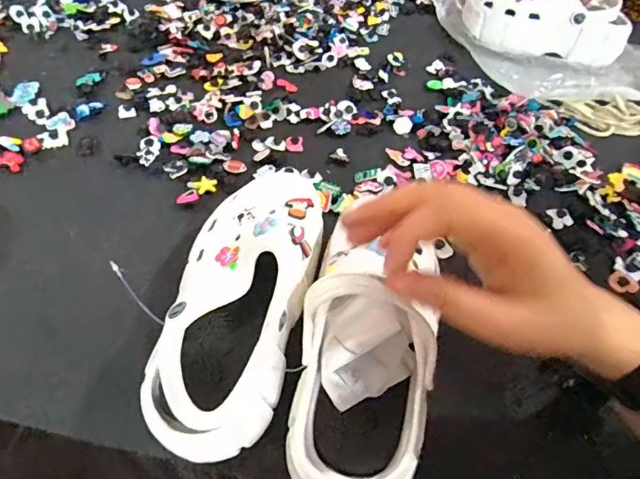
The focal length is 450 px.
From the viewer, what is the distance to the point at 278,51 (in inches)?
26.92

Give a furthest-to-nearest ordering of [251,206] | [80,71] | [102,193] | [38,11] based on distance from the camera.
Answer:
[38,11]
[80,71]
[102,193]
[251,206]

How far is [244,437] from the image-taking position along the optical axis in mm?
334

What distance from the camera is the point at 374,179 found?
0.524 m

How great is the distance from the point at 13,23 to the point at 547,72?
80.2cm

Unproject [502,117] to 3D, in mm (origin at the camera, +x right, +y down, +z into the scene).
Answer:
(245, -163, 590)

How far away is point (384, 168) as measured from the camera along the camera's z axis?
53.3 cm

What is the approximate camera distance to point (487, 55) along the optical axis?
680 mm

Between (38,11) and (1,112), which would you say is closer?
(1,112)

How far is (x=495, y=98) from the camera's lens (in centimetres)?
62.3

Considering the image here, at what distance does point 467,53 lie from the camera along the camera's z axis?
0.707 metres

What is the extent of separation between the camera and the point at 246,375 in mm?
337

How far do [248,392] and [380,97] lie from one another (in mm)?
450

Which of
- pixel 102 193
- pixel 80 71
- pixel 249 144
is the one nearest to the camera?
pixel 102 193

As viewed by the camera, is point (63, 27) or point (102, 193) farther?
point (63, 27)

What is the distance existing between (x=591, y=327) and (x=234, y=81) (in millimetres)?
550

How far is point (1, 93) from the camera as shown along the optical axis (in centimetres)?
59.6

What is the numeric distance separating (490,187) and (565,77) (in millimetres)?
236

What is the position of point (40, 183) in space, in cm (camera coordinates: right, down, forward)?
(-31.0, -6.3, 51.4)

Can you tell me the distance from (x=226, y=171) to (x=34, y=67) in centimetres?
35.7

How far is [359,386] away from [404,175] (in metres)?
0.295

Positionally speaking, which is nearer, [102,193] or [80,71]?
[102,193]

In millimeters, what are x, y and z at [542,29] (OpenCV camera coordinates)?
(347, -327, 675)
